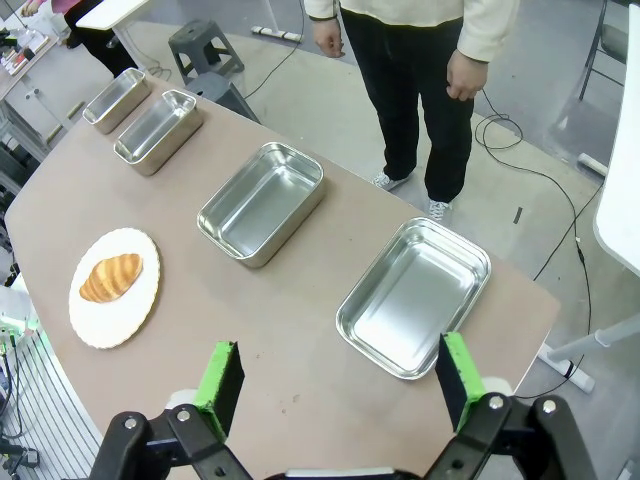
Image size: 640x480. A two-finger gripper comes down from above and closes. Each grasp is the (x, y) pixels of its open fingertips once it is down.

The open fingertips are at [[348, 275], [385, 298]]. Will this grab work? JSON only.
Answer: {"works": true}

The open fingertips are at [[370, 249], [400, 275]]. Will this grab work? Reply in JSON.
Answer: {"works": true}

